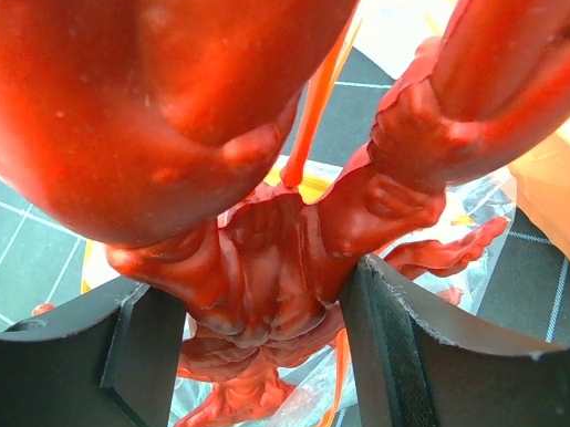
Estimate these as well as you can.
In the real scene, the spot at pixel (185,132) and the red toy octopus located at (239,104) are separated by 0.9cm, point to point.
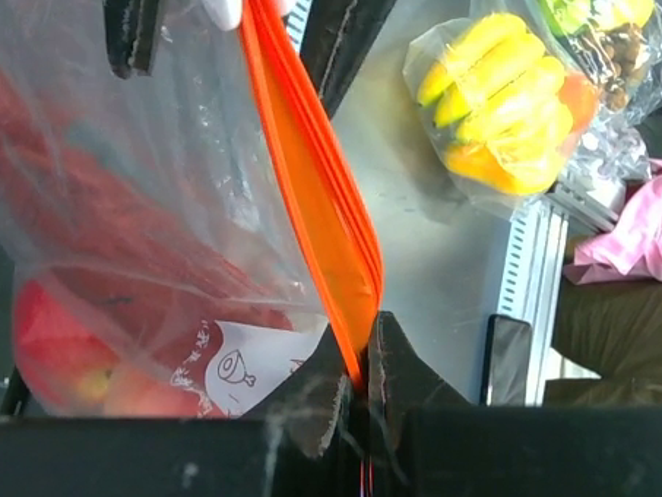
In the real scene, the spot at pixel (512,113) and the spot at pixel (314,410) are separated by 53.1cm, point to point.
